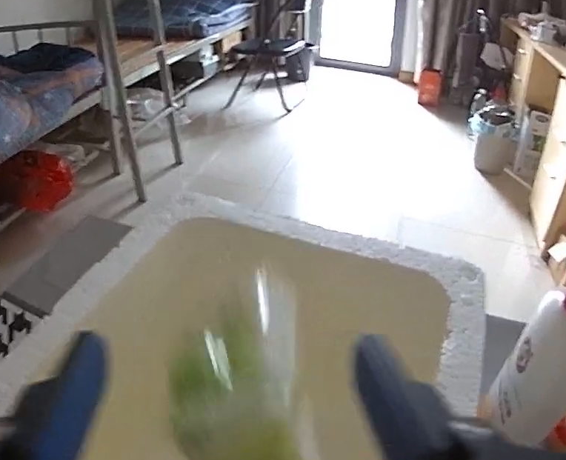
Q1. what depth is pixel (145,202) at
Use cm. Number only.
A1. 187

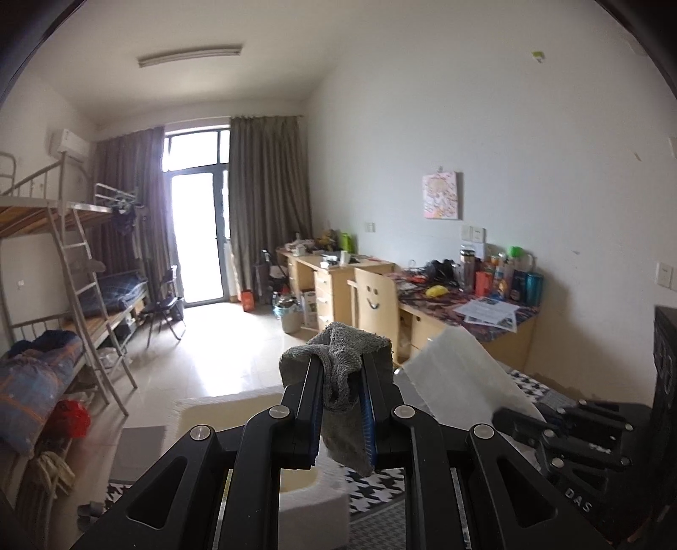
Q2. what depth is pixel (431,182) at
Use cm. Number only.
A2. 152

